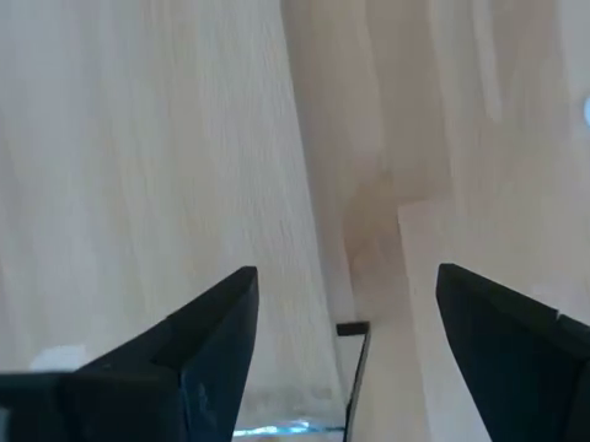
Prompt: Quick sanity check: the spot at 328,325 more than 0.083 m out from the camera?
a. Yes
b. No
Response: a

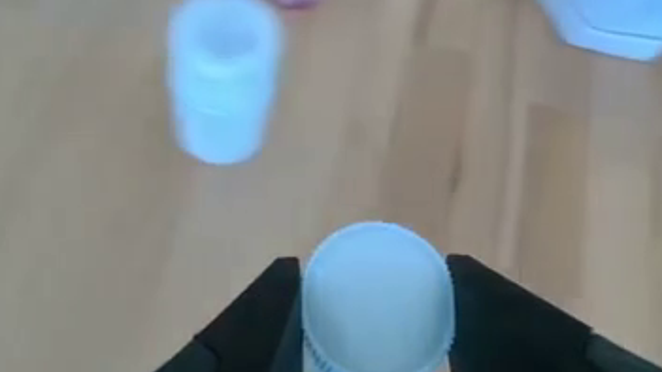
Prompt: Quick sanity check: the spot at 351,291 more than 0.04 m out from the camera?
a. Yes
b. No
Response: a

